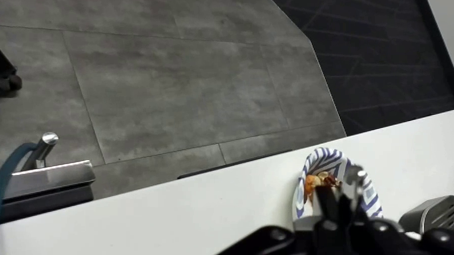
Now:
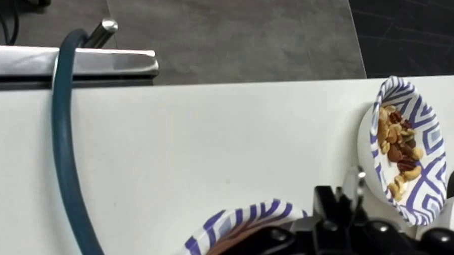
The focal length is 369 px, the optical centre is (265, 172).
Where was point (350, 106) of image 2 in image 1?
[283, 179]
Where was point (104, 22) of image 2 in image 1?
[45, 137]
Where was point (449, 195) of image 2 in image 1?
hidden
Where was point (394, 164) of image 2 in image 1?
hidden
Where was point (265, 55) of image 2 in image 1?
[236, 107]
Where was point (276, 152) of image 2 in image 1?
[207, 239]
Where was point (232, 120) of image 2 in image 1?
[160, 218]
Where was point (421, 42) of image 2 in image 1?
[387, 74]
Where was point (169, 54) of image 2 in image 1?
[141, 119]
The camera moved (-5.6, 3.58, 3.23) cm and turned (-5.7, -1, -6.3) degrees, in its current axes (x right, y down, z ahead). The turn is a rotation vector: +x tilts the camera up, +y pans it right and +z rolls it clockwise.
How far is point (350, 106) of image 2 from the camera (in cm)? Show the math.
Same point in image 1: (283, 179)
Lens distortion: small
With the camera's turn undone = (283, 179) rotated by (5.7, 1, 6.3) degrees = (291, 145)
Parallax in x = 291 - 350 = -59 px
Pixels from centre = 291 - 265 = 26 px
Depth = (focal length * move right - pixels from centre * move ahead) / parallax = (369 * (-5.6) - 26 * 3.23) / (-59) = (-2066.4 - 83.98) / (-59) = -2150.38 / (-59) = 36.4 cm
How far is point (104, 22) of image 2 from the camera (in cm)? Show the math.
Same point in image 1: (45, 137)
Lens distortion: small
With the camera's turn undone = (45, 137) rotated by (5.7, 1, 6.3) degrees = (57, 76)
Parallax in y = 76 - 22 = 54 px
Pixels from centre = 76 - 172 = -96 px
Depth = (focal length * move down - pixels from centre * move ahead) / parallax = (369 * 3.58 - (-96) * 3.23) / 54 = (1321.02 - (-310.08)) / 54 = 1631.1 / 54 = 30.2 cm
